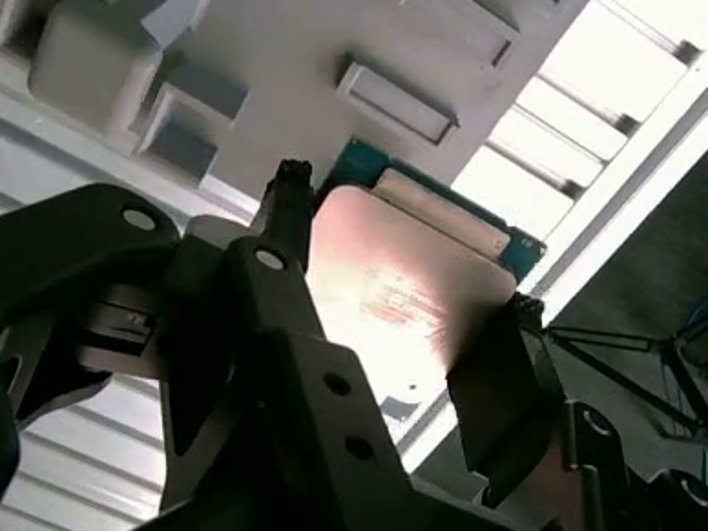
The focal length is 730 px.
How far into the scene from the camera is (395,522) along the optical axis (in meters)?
0.070

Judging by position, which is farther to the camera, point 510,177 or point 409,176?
point 510,177

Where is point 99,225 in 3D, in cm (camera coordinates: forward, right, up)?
(10.0, -3.5, 0.5)

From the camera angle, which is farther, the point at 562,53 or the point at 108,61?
the point at 562,53

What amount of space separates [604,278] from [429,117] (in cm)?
113.3

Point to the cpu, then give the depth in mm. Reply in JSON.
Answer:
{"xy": [389, 292], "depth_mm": 143}

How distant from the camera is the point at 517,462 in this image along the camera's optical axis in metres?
0.124

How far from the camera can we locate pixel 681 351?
4.231 feet

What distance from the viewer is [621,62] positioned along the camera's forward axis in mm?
342

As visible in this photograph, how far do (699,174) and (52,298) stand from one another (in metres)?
1.351

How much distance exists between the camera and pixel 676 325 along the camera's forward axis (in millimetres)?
1422

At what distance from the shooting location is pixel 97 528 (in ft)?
1.679

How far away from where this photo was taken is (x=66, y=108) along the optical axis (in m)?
0.205

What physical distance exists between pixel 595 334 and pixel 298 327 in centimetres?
134.6

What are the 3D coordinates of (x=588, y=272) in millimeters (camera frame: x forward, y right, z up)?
(395, 127, -4)

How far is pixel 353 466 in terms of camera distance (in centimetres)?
7.4

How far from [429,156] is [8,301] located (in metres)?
0.293

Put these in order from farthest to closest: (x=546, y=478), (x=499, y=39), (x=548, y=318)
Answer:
(x=548, y=318)
(x=499, y=39)
(x=546, y=478)
